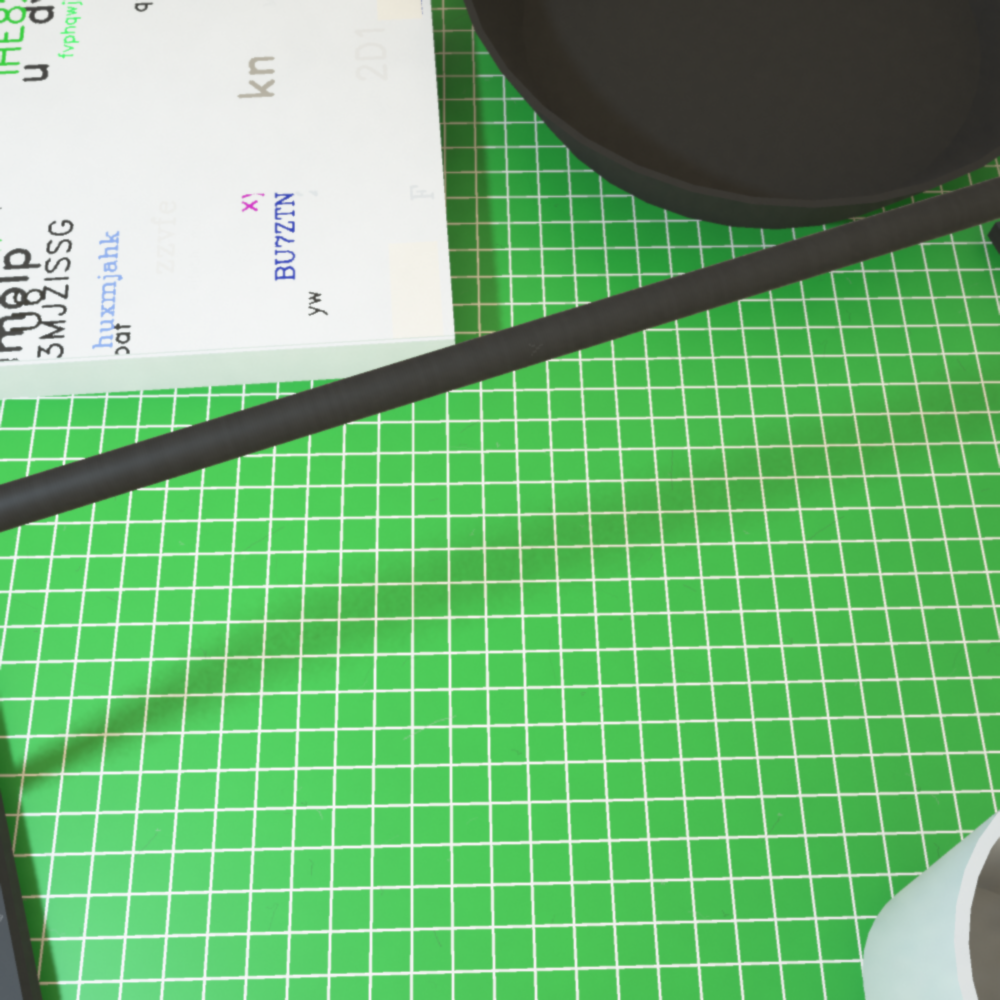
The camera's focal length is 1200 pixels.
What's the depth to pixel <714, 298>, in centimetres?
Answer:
Roughly 23.3 centimetres.
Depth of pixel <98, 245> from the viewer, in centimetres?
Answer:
Roughly 41.7 centimetres.
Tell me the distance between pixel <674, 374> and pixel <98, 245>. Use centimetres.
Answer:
Roughly 20.7 centimetres.
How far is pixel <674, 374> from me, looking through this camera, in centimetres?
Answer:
Roughly 42.7 centimetres.
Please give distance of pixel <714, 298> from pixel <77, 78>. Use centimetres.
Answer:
Roughly 31.5 centimetres.
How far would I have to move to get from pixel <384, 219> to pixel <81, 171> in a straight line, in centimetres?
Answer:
Roughly 11.1 centimetres.
